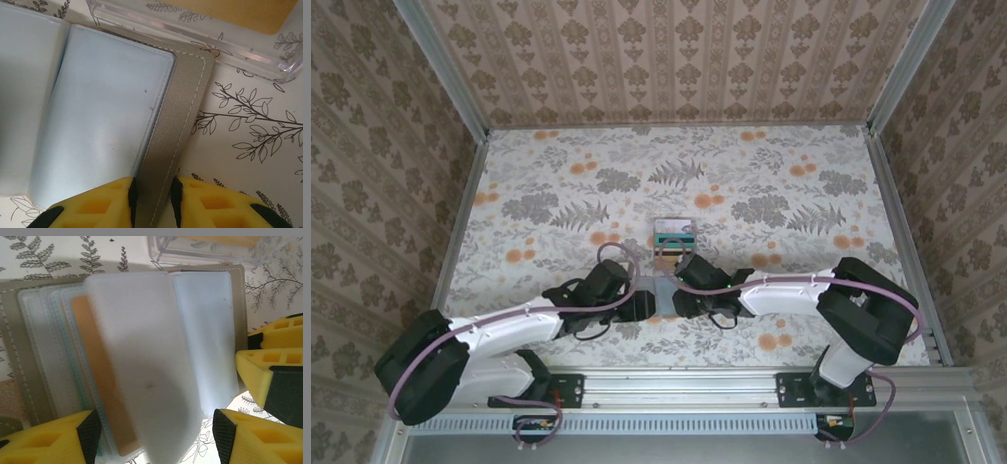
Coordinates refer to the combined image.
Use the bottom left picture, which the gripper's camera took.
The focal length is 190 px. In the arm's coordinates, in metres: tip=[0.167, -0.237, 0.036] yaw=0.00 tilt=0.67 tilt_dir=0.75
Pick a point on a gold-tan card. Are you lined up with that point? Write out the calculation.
Gold-tan card: pixel (111, 390)
Where the gripper would land if lowered vertically: (148, 413)
Error right in the image ≈ -0.020 m
Error up in the image ≈ 0.014 m
Image right, in the arm's axes = (cos(yaw), sin(yaw)) = (cos(0.00), sin(0.00)) = (1.000, 0.000)
Image up, in the arm's axes = (-sin(yaw), cos(yaw)) = (0.000, 1.000)
Move = error right × image right + error up × image up = -0.020 × (1.000, 0.000) + 0.014 × (0.000, 1.000) = (-0.020, 0.014) m
New position = tip + move = (0.167, -0.237) + (-0.020, 0.014) = (0.147, -0.223) m
Length of the move = √((-0.020)² + 0.014²) = 0.024 m
Lined up (within 0.02 m)? 0.024 ≥ 0.02, so no
